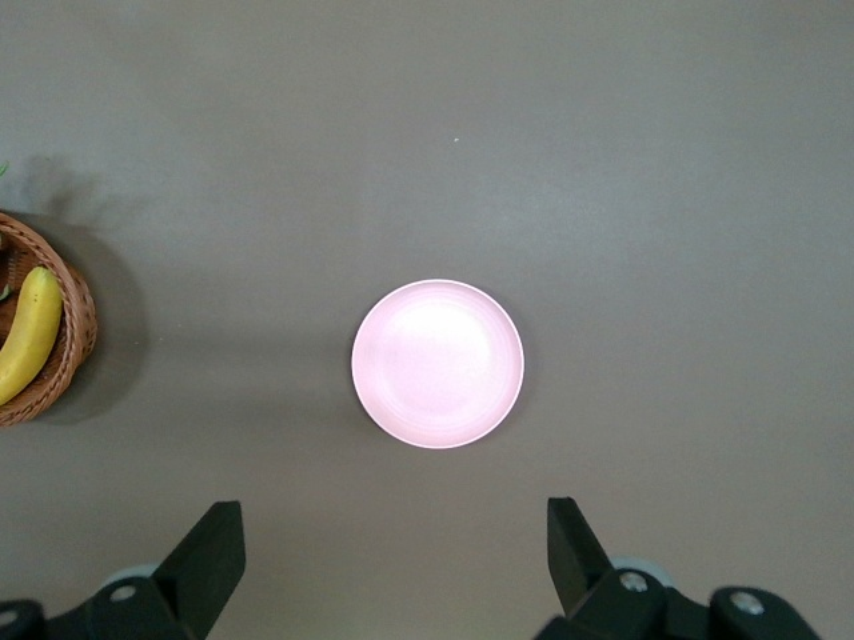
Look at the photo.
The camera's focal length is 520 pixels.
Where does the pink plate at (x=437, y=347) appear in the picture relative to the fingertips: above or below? Above.
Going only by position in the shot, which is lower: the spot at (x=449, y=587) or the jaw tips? The spot at (x=449, y=587).
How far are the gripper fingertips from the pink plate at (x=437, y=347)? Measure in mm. About 440 millimetres.
